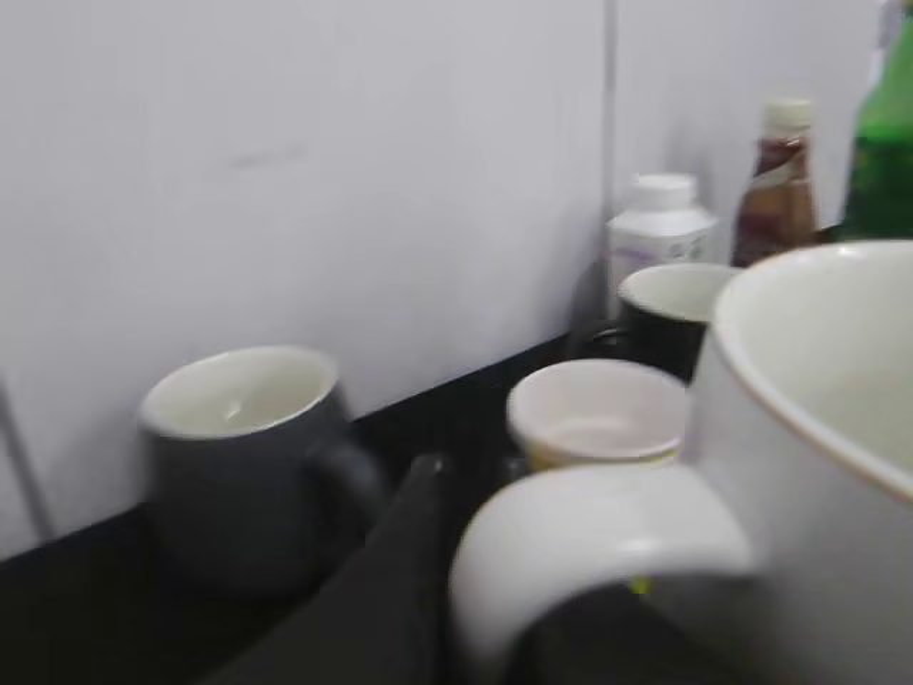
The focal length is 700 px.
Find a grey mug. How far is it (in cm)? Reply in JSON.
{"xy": [243, 450], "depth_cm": 27.3}
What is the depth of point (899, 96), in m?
0.405
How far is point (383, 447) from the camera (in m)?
0.406
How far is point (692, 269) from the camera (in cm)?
41.5
